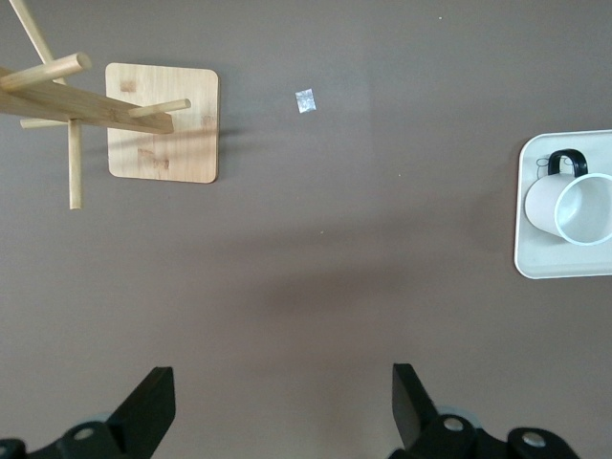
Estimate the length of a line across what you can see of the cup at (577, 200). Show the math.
Real size ~ 9.0 cm
Edge pixels: (556, 236), (595, 173)
Size in the image = sqrt((595 - 556)**2 + (236 - 173)**2) = 74 px
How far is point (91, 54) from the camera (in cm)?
52.3
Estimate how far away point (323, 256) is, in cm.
57.5
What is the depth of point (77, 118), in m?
0.327
